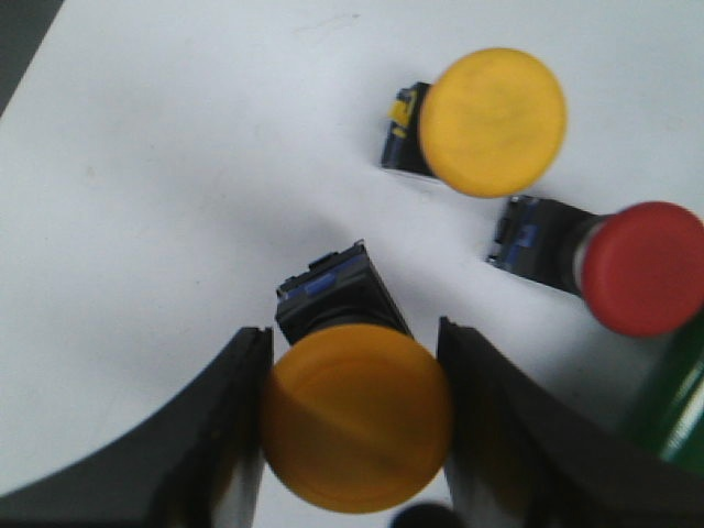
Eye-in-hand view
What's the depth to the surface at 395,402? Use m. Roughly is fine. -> approx. 0.10 meters
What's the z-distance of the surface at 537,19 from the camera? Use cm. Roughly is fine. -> approx. 21 centimeters
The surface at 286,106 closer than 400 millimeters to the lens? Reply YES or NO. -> YES
